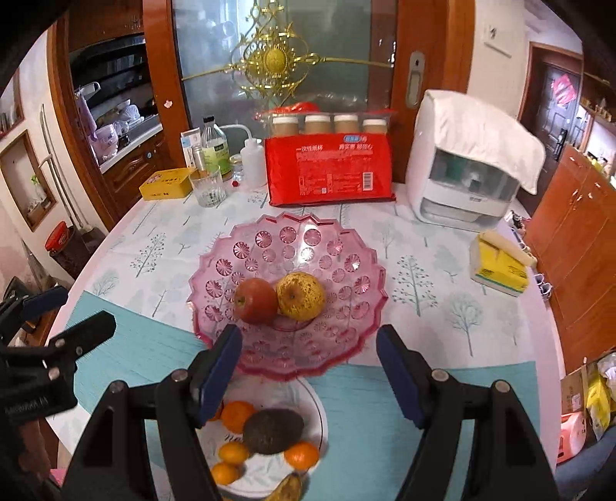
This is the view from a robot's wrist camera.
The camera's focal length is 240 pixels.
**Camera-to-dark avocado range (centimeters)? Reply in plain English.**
The estimated depth of the dark avocado from the camera is 19.4 centimetres.

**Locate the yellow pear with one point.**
column 301, row 296

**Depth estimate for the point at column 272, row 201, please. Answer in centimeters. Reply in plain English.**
The point at column 272, row 201 lies at roughly 50.7 centimetres from the camera.

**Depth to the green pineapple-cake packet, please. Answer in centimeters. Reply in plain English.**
This photo doesn't show any green pineapple-cake packet.

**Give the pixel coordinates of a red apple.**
column 255, row 301

